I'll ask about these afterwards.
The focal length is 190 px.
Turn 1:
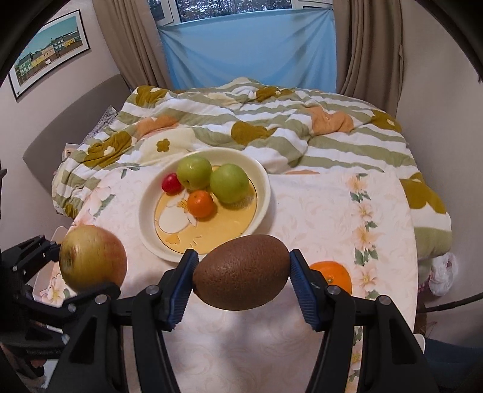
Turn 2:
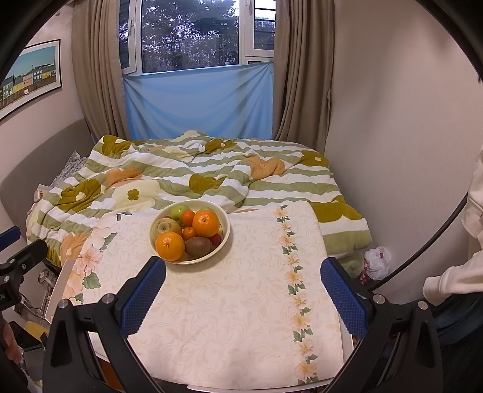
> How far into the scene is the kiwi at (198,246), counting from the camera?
36.1 cm
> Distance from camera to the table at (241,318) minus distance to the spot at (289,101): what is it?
-91.3 cm
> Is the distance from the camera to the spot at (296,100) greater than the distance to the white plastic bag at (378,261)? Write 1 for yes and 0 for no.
1
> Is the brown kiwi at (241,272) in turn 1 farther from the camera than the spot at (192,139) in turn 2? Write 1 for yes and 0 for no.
0
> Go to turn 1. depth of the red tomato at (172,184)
28.4 cm
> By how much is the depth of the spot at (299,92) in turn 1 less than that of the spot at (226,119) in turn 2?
61.0 cm
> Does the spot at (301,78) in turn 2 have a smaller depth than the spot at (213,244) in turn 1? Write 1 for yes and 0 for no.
0
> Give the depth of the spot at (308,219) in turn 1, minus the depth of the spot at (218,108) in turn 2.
-117.4 cm
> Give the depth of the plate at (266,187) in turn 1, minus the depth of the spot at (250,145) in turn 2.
-100.9 cm
